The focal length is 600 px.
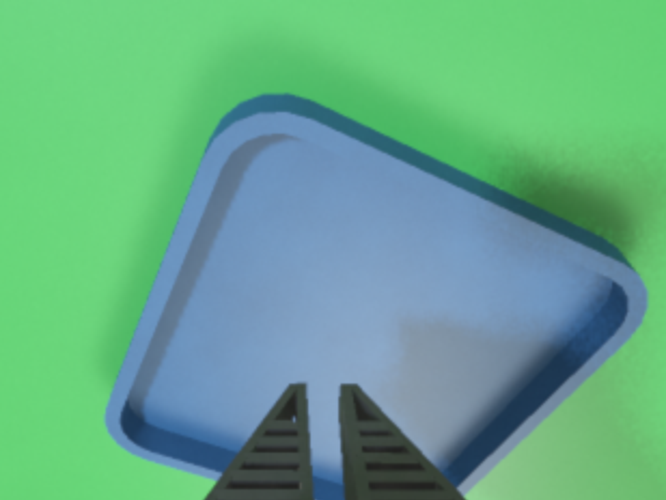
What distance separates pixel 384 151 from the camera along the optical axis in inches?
7.45

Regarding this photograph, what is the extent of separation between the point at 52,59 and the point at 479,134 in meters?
0.14

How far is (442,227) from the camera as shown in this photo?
0.719 ft

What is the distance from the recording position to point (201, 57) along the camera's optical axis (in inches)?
7.42

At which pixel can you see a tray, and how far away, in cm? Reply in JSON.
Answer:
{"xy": [361, 302], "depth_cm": 23.5}

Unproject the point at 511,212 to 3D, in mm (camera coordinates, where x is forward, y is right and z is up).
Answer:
(200, 57, 11)

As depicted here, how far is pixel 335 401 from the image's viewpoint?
26.3cm

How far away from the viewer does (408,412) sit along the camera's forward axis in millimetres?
268

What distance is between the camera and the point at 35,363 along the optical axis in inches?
9.82

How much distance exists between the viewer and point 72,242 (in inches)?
8.64

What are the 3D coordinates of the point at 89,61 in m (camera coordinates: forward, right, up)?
(0.187, -0.075, 0.057)

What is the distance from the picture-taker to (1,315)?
0.24 metres
